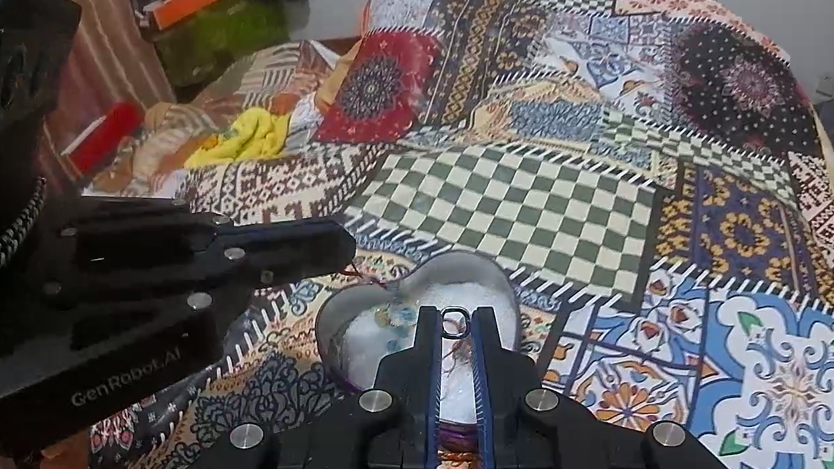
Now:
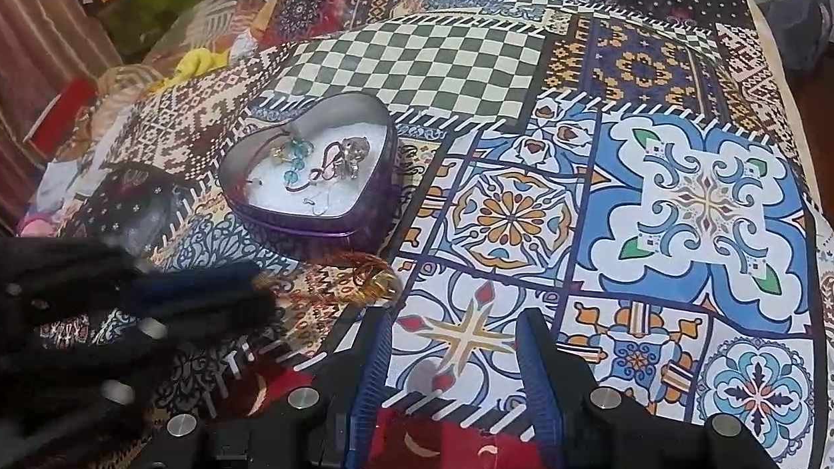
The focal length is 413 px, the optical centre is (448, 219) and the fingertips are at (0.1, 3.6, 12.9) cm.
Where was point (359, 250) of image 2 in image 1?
[479, 451]
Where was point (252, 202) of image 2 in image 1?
[356, 373]
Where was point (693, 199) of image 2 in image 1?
[785, 390]
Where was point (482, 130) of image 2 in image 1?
[598, 306]
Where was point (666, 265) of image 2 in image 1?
[757, 460]
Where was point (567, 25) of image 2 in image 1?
[674, 176]
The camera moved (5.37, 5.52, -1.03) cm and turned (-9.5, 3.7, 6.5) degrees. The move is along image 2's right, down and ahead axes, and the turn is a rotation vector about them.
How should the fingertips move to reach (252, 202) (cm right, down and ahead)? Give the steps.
In image 1: (356, 373)
Lens distortion: too large to triangulate
Estimated depth ≈ 19.5 cm
Right of the camera ≈ -10.1 cm
Down from the camera ≈ -0.8 cm
Offset = (right, down, depth) - fingertips = (-10.1, -0.8, 19.5) - (0.1, 3.6, 12.9) = (-10.2, -4.4, 6.6) cm
Would the fingertips close on that exact spot? no
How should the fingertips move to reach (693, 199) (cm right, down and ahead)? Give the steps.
In image 1: (785, 390)
Lens distortion: too large to triangulate
Estimated depth ≈ 18.6 cm
Right of the camera ≈ 12.7 cm
Down from the camera ≈ -1.0 cm
Offset = (right, down, depth) - fingertips = (12.7, -1.0, 18.6) - (0.1, 3.6, 12.9) = (12.6, -4.6, 5.7) cm
Would the fingertips close on that exact spot? no
